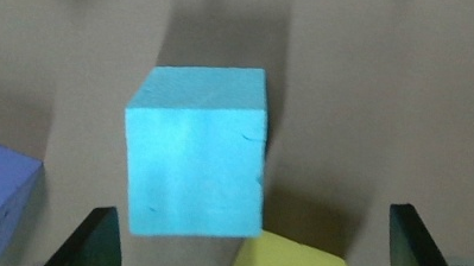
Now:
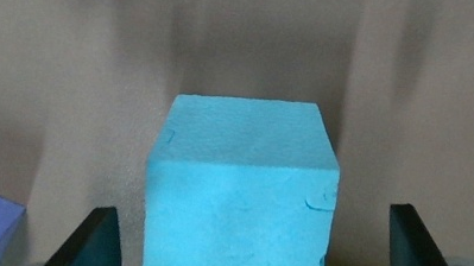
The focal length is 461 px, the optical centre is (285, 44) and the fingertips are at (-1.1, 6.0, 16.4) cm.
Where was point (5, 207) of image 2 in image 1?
[27, 161]
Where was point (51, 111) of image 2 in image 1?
[58, 84]
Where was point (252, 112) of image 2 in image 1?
[209, 76]
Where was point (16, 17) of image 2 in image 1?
[26, 12]
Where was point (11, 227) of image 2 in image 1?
[33, 176]
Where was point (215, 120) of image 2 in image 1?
[180, 82]
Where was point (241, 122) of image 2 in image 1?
[200, 83]
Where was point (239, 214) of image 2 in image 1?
[195, 146]
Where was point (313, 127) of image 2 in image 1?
[254, 84]
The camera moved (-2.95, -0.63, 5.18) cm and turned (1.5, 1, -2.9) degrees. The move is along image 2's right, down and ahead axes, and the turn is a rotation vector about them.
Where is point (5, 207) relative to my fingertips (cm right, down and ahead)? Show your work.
In image 1: (27, 161)
Lens distortion: small
Corrected for the turn = (27, 161) rotated by (-1.5, -1, 2.9) degrees = (9, 162)
Disparity in y = 162 − 207 = -45 px
Pixels from centre = 162 − 44 = 118 px
Depth = (focal length × move down − pixels from centre × move ahead) ÷ disparity = (461 × (-0.63) − 118 × 5.18) ÷ (-45) = (-290.43 − 611.24) ÷ (-45) = -901.67 ÷ (-45) = 20.0 cm
Right of the camera ≈ -12.3 cm
Down from the camera ≈ 7.1 cm
From the fingertips = (right, down, depth) − fingertips = (-12.3, 7.1, 20.0) − (-1.1, 6.0, 16.4) = (-11.2, 1.1, 3.6) cm
Would the fingertips close on that exact spot? no
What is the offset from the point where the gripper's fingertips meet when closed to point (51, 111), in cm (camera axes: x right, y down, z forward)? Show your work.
In image 1: (58, 84)
Lens distortion: small
Corrected for the turn = (58, 84) rotated by (-1.5, -1, 2.9) degrees = (45, 85)
Disparity in y = 85 − 111 = -26 px
Pixels from centre = 85 − 44 = 41 px
Depth = (focal length × move down − pixels from centre × move ahead) ÷ disparity = (461 × (-0.63) − 41 × 5.18) ÷ (-26) = (-290.43 − 212.38) ÷ (-26) = -502.81 ÷ (-26) = 19.3 cm
Right of the camera = (x − centre x) × depth ÷ focal length = (51 − 285) × 19.3 ÷ 461 = -9.8 cm
Down from the camera = (y − centre y) × depth ÷ focal length = (111 − 44) × 19.3 ÷ 461 = 2.8 cm
From the fingertips = (right, down, depth) − fingertips = (-9.8, 2.8, 19.3) − (-1.1, 6.0, 16.4) = (-8.7, -3.2, 2.9) cm
Would the fingertips close on that exact spot? no
